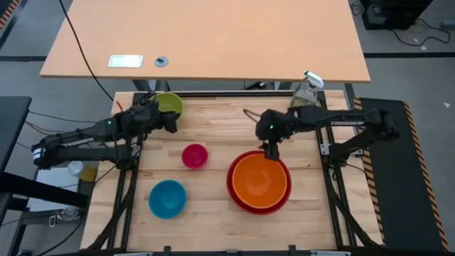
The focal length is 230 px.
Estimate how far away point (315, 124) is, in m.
0.66
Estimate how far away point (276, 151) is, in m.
0.79
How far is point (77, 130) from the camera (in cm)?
71.5
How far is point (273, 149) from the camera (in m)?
0.78
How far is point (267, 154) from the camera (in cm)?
76.9
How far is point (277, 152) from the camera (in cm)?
78.7
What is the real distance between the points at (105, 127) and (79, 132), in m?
0.08
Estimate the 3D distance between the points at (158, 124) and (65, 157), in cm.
33.2
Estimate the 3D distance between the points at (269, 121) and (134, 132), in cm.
44.3
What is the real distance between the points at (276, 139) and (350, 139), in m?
0.29
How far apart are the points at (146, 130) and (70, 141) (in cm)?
22.5
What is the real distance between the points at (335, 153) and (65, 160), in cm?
100.0
